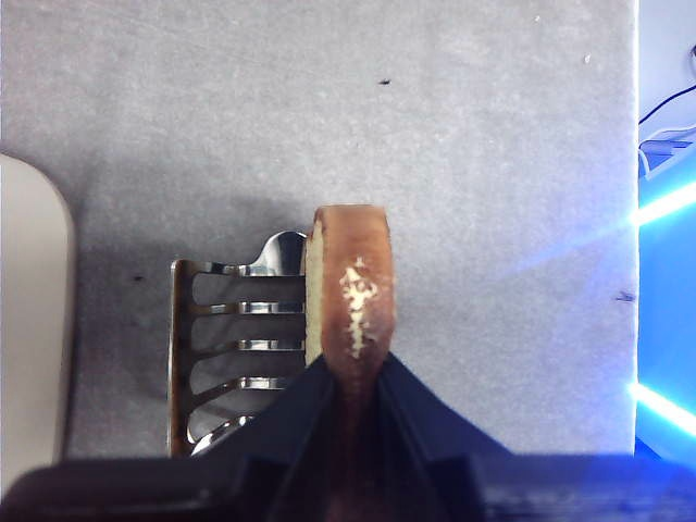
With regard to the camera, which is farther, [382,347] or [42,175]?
[42,175]

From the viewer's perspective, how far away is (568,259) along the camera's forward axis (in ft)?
0.816

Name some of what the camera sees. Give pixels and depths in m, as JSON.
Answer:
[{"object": "rack", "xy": [235, 346], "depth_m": 0.256}, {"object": "brown crust", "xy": [355, 305], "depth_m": 0.101}]

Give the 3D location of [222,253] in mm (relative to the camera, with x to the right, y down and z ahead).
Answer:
(-71, -4, 262)

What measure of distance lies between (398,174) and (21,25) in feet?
0.751

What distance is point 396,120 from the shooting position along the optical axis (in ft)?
0.844

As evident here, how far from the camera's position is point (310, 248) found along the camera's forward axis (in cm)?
17.4

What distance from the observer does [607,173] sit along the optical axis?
24.9 centimetres

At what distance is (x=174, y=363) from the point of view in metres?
0.218

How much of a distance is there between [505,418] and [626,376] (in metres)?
0.063

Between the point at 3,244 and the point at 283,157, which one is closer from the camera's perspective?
the point at 3,244

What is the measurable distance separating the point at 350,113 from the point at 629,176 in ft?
0.473

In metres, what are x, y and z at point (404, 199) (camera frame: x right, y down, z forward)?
(0.025, -0.032, 0.256)

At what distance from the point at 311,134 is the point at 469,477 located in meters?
0.224

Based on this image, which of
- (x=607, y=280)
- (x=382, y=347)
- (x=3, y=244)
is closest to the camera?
(x=382, y=347)

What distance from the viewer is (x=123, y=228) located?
0.873 feet

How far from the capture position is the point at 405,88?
258 millimetres

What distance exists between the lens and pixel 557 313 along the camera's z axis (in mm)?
248
